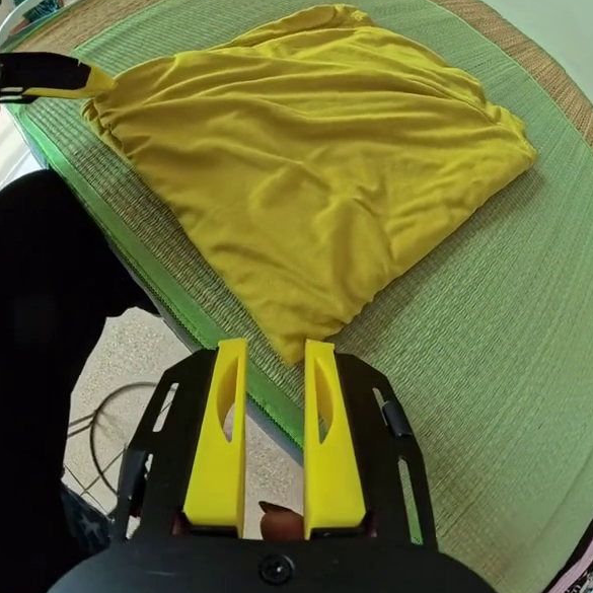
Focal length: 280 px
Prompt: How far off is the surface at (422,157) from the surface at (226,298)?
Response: about 24.1 cm

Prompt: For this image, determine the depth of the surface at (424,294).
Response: about 24.6 cm

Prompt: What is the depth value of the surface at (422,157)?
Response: about 26.7 cm

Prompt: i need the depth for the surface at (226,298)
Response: about 22.4 cm

